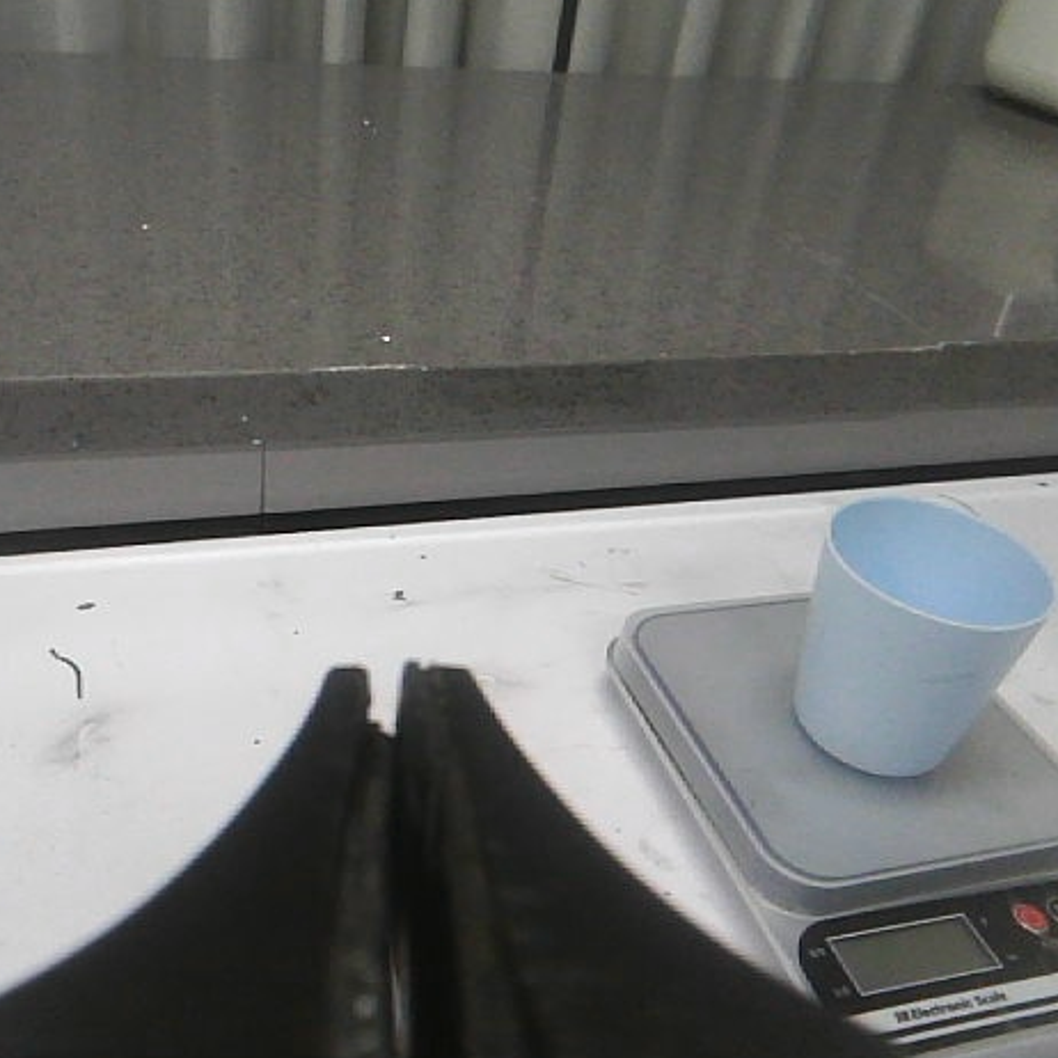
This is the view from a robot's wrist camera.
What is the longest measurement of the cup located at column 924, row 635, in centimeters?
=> About 10 cm.
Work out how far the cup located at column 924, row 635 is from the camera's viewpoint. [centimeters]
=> About 37 cm.
